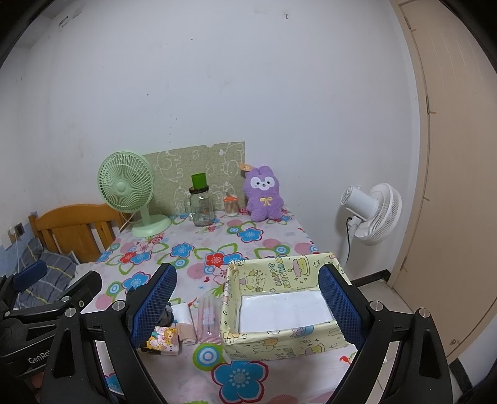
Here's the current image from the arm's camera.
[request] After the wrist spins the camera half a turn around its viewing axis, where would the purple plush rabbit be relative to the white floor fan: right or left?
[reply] right
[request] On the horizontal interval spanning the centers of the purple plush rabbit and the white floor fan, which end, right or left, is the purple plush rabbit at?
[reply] left
